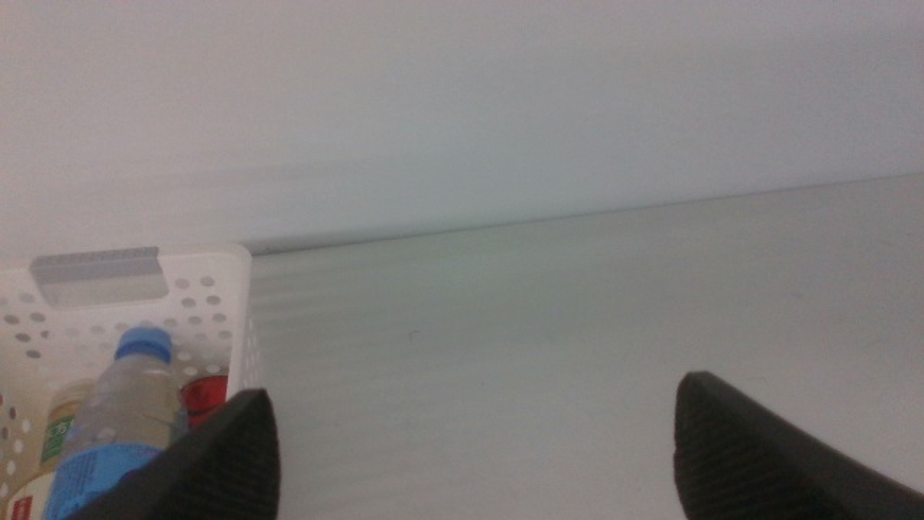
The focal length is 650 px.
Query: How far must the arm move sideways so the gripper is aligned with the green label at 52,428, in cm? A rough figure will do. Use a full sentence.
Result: Laterally, the green label at 52,428 lies away from the gripper tips by 27 centimeters left.
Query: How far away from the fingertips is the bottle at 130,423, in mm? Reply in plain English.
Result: Straight-line range from the fingertips to the bottle at 130,423: 300 millimeters.
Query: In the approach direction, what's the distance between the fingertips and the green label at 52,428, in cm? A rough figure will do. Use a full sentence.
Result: Projected onto the approach axis, the distance from the fingertips to the green label at 52,428 comes to 26 centimeters.
